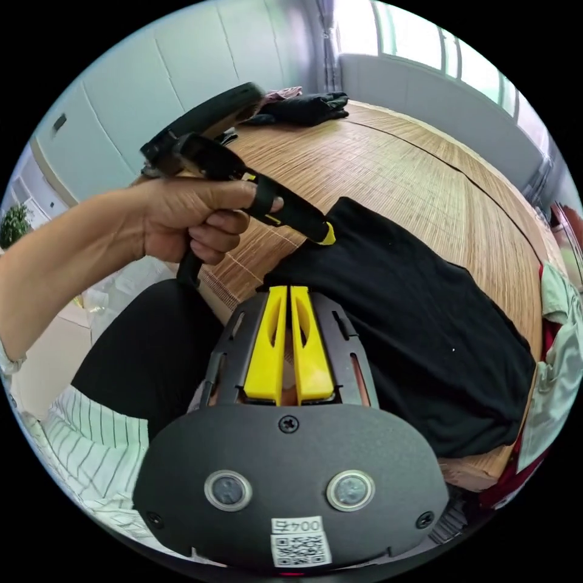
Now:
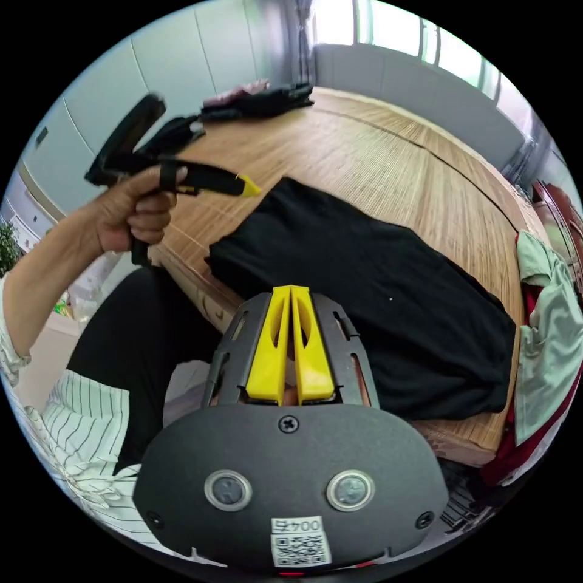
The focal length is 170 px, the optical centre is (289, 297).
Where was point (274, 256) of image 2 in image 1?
[343, 295]
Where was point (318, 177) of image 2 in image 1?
[372, 199]
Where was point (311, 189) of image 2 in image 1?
[375, 216]
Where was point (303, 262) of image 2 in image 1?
[375, 305]
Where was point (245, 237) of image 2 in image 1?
[306, 267]
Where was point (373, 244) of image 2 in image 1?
[439, 287]
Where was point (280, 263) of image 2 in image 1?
[350, 304]
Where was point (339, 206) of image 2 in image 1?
[405, 240]
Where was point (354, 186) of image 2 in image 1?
[410, 214]
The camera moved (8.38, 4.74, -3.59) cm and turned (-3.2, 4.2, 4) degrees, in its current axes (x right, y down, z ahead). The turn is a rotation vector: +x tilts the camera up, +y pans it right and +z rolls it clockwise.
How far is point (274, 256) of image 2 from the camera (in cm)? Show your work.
Same point in image 1: (343, 295)
Lens distortion: small
Without the rotation = (343, 295) rotated by (3.2, -4.2, -4) degrees = (329, 282)
Shift in x = 329 - 274 = 55 px
Pixels from centre = 329 - 289 = 40 px
Depth = (focal length · move right - pixels from centre · move ahead) / shift = (170 · 8.38 - 40 · (-3.59)) / 55 = (1424.6 - (-143.6)) / 55 = 1568.2 / 55 = 28.5 cm
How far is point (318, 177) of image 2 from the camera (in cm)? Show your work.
Same point in image 1: (372, 199)
Lens distortion: too large to triangulate
Depth ≈ 38.0 cm
